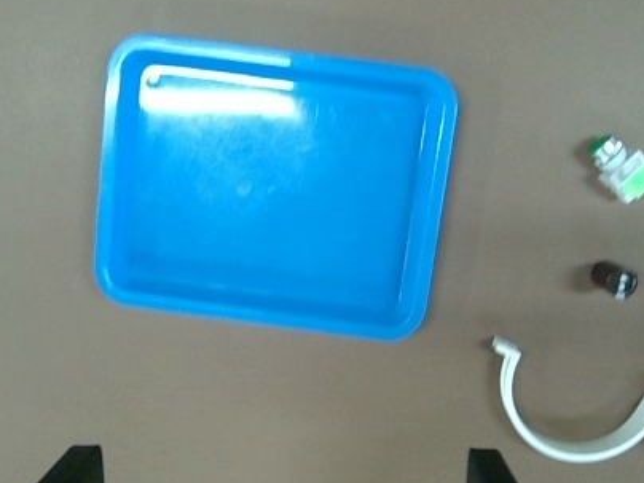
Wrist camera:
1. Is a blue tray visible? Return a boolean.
True
